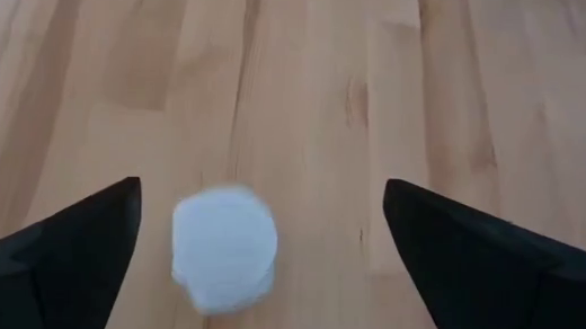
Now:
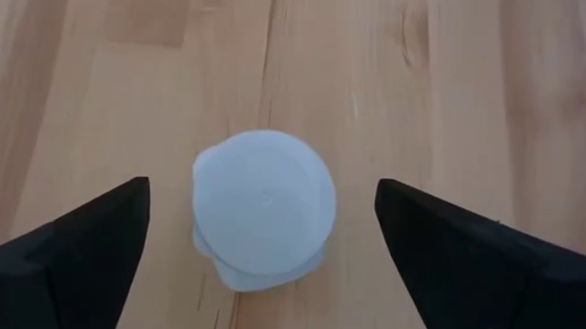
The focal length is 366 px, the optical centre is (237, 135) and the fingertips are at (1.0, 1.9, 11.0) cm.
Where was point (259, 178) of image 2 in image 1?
[223, 226]
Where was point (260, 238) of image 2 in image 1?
[223, 269]
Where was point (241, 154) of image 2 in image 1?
[209, 208]
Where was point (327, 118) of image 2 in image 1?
[284, 171]
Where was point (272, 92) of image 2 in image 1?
[238, 149]
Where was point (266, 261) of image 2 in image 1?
[226, 285]
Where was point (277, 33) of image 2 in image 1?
[244, 98]
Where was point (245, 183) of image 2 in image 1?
[213, 230]
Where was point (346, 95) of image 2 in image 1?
[300, 151]
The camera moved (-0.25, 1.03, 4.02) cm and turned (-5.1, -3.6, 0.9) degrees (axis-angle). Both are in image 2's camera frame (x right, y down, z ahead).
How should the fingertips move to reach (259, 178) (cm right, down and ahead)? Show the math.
Same point in image 1: (223, 226)
Lens distortion: small
With the camera's turn undone = (223, 226) rotated by (5.1, 3.6, -0.9) degrees = (247, 192)
Parallax in y = 192 - 178 = 14 px
Pixels from centre = 192 - 135 = 57 px
Depth = (focal length · move down - pixels from centre · move ahead) / parallax = (366 · 1.03 - 57 · 4.02) / 14 = (376.98 - 229.14) / 14 = 147.84 / 14 = 10.6 cm
Right of the camera = (x - centre x) · depth / focal length = (259 - 237) · 10.6 / 366 = 0.6 cm
Down from the camera = (y - centre y) · depth / focal length = (178 - 135) · 10.6 / 366 = 1.2 cm
From the fingertips = (right, down, depth) - fingertips = (0.6, 1.2, 10.6) - (1.0, 1.9, 11.0) = (-0.4, -0.7, -0.4) cm
If I closed now, would that point be between the fingertips? yes
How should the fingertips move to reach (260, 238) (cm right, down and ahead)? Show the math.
Same point in image 1: (223, 269)
Lens distortion: small, but the point shifts too little to triangulate reliably
Depth by eye ≈ 9.4 cm
Right of the camera = (x - centre x) · depth / focal length = (260 - 237) · 9.4 / 366 = 0.6 cm
Down from the camera = (y - centre y) · depth / focal length = (238 - 135) · 9.4 / 366 = 2.6 cm
From the fingertips = (right, down, depth) - fingertips = (0.6, 2.6, 9.4) - (1.0, 1.9, 11.0) = (-0.4, 0.7, -1.6) cm
If I closed now, would that point be between the fingertips? yes
